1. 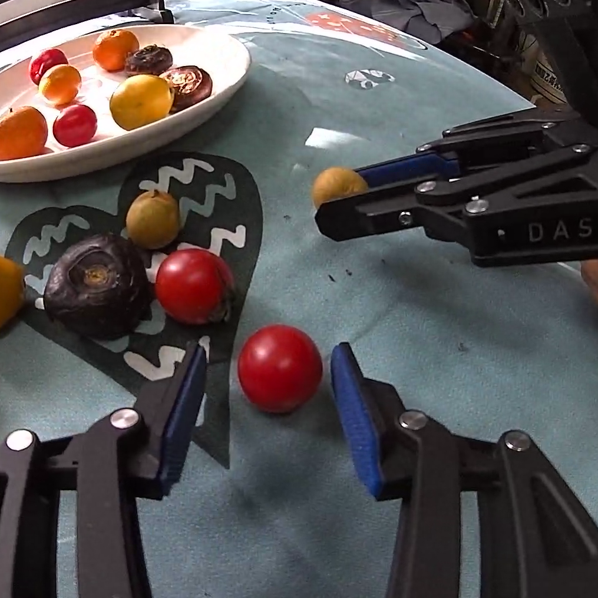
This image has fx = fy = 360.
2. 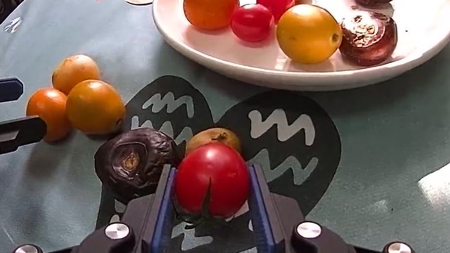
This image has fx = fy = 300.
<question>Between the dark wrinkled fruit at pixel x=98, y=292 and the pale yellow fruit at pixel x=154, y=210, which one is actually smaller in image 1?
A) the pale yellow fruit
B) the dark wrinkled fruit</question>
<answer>A) the pale yellow fruit</answer>
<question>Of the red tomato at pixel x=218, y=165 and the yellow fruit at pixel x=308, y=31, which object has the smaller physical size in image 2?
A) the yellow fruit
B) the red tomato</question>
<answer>B) the red tomato</answer>
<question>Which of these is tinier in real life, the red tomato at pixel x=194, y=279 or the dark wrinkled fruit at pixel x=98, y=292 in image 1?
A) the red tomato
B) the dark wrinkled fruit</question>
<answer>A) the red tomato</answer>
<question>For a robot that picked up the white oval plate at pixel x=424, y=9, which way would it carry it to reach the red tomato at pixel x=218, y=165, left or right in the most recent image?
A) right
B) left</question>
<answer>B) left</answer>
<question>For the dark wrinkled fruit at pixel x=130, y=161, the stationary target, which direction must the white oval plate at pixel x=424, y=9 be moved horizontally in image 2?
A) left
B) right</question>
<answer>A) left</answer>
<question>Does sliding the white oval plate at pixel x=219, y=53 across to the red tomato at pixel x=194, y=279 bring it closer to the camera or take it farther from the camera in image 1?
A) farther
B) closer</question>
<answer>B) closer</answer>
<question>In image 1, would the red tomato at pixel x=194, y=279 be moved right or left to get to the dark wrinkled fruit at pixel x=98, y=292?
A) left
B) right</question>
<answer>A) left</answer>
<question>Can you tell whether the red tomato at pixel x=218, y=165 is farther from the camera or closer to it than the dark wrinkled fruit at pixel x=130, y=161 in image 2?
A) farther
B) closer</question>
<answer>B) closer</answer>
